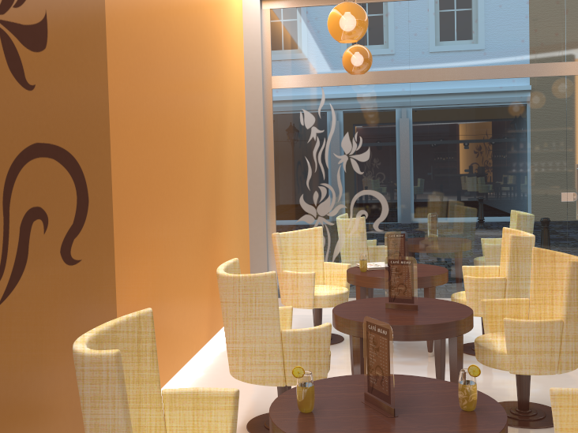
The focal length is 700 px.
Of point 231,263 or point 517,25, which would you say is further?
point 517,25

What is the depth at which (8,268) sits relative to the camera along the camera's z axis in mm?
2875

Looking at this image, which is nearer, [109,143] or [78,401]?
[78,401]

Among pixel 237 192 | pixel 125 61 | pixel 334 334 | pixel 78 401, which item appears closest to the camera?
pixel 78 401

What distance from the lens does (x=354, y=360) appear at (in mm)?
4177

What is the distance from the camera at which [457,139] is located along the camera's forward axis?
7.70 m

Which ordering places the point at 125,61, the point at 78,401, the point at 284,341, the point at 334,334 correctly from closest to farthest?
the point at 78,401, the point at 284,341, the point at 125,61, the point at 334,334

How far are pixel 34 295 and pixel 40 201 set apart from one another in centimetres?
42

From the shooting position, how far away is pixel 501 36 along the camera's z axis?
7557 millimetres

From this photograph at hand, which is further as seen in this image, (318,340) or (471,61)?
(471,61)

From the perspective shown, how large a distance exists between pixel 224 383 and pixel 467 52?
4555 mm

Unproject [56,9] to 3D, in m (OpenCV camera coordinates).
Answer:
(-1.12, -0.99, 3.33)

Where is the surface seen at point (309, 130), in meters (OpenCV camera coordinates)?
(0.23, -0.97, 7.91)

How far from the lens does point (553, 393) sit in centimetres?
281

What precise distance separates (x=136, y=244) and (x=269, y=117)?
12.7 ft

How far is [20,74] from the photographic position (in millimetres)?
2990

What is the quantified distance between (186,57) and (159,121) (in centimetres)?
94

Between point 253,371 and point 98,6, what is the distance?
223cm

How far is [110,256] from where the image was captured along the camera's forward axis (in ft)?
13.0

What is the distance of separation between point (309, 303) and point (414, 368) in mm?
1115

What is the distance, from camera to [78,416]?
3.52m

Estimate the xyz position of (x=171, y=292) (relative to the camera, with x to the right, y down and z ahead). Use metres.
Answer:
(-0.85, 0.55, 5.08)

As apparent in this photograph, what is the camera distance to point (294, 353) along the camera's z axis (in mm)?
3972
